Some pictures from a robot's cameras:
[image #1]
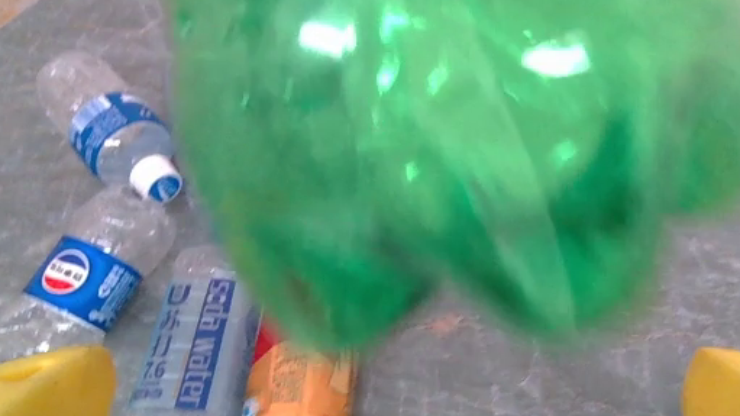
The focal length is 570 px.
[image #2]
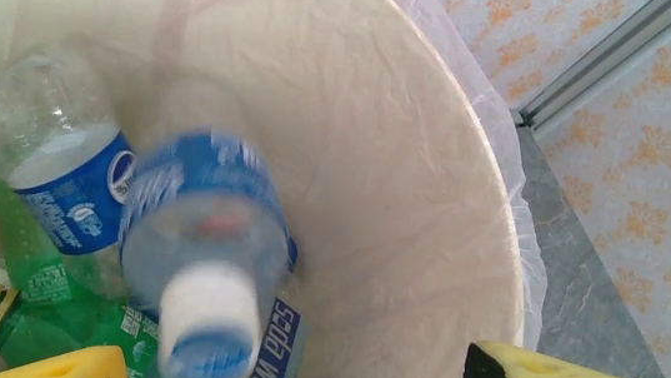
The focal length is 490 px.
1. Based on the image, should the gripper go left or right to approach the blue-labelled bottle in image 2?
left
